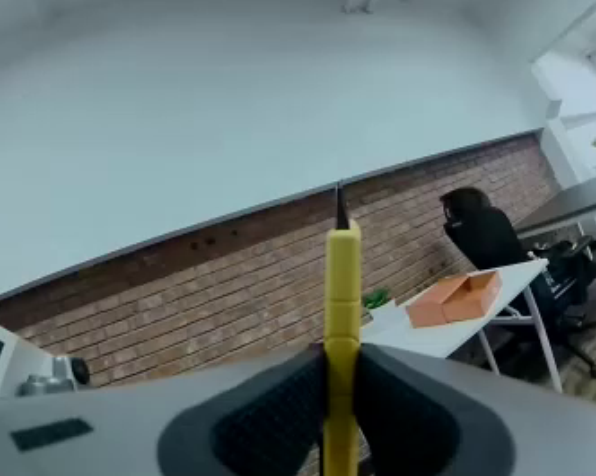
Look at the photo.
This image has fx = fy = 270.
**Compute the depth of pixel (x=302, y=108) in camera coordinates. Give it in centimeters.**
Maybe 142.7 cm.

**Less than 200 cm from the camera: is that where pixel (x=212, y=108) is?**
yes

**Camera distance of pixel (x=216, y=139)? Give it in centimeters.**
I'd estimate 128.7 cm.

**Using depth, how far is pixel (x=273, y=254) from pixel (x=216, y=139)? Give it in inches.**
Looks like 25.0 in.

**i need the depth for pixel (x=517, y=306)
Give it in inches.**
Roughly 37.3 in from the viewpoint.

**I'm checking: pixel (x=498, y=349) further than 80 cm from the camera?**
yes

